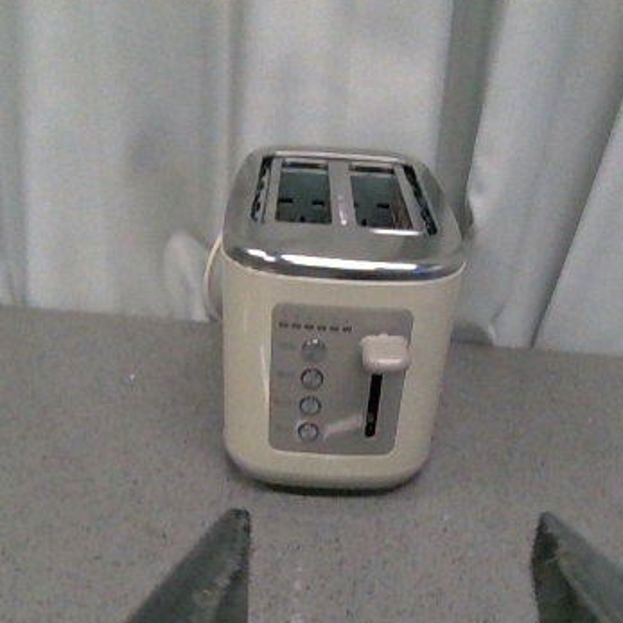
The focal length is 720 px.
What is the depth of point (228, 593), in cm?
8.3
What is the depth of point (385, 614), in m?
0.43
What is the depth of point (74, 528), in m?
0.48
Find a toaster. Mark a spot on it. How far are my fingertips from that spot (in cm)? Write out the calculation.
Where the fingertips would meet: at (388, 532), depth ≈ 10.2 cm
Toaster: at (338, 257), depth ≈ 41.1 cm
Forward = object depth - fingertip depth = 41.1 - 10.2 = 30.9 cm
Right of the fingertips ≈ 0.3 cm
Down from the fingertips ≈ -10.1 cm
Total distance = √(forward² + right² + down²) = √(30.9² + 0.3² + (-10.1)²) = 32.5 cm
